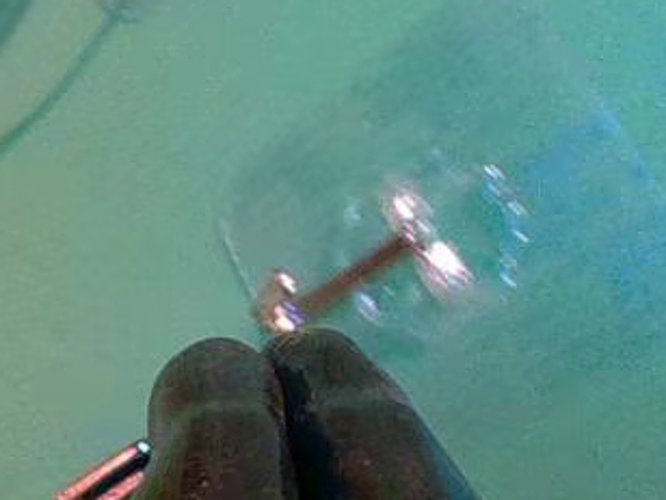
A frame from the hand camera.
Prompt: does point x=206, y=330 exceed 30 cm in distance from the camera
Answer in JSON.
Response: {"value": false}

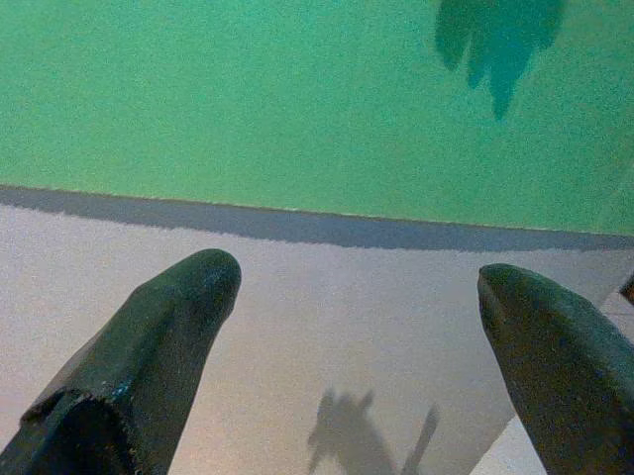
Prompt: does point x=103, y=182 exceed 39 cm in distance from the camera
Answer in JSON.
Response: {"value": false}

